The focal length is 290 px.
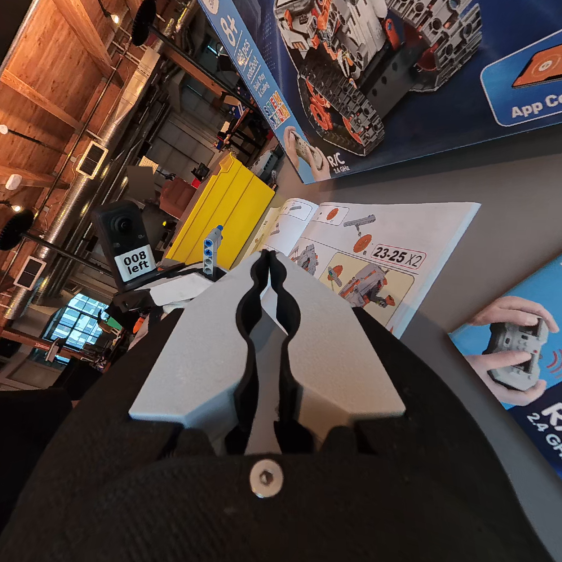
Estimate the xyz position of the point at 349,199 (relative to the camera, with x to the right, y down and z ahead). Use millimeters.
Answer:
(64, -77, 276)

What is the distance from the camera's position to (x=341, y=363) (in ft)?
0.25

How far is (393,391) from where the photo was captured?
0.07 meters

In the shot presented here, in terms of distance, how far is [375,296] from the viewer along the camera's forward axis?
0.18 metres

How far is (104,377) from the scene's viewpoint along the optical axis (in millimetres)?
72

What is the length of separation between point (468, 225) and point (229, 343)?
139 millimetres

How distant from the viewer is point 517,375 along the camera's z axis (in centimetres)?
10.3

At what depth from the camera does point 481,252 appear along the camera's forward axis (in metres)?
0.14

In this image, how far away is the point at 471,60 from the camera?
12.0cm

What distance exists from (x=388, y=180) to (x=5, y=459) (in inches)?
18.51

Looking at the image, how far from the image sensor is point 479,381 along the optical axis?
11.6 cm

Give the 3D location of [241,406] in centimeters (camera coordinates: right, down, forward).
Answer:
(-1.0, 3.2, 7.3)

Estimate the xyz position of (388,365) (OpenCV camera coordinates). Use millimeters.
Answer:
(28, 22, 77)

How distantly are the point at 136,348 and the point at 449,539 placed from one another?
7.7 cm

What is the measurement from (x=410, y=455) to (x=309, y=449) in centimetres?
12.6

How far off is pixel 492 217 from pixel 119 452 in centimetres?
17.2

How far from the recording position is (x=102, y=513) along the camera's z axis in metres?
0.05

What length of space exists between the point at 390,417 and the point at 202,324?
0.184ft
